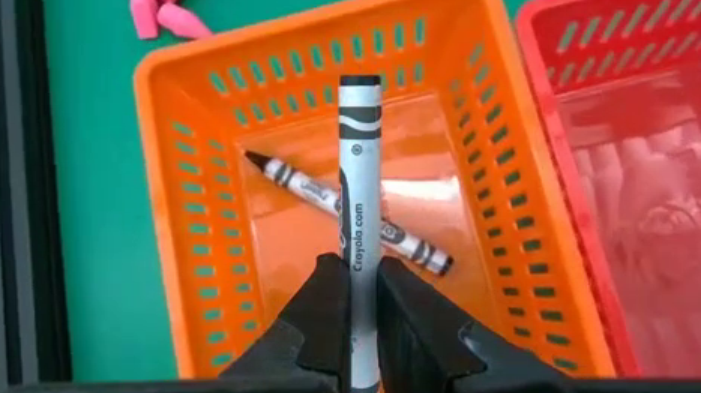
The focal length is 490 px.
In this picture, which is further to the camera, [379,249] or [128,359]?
[128,359]

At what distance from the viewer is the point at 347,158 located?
0.314 ft

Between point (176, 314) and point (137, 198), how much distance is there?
0.08 m

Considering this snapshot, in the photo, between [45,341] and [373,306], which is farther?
[45,341]

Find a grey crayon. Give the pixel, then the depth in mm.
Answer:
(356, 224), 97 mm

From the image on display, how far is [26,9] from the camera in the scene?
0.21 meters

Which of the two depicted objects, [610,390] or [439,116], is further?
[439,116]

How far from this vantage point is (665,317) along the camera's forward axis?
184 mm

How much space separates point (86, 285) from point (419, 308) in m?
0.17

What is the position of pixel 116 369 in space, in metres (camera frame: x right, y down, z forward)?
(-0.098, 0.072, 0.195)

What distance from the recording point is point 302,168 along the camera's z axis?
19.8 cm

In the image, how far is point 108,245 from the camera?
0.665ft

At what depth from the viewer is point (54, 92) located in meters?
0.21

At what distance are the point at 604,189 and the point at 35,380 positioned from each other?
9.08 inches

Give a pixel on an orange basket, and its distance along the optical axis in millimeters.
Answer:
(194, 194), 161 millimeters

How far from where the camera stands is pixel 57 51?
0.707 feet

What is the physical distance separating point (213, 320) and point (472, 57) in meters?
0.12

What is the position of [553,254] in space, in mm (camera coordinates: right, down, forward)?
(56, 16, 138)

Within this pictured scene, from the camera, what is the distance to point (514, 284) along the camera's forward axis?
0.560ft
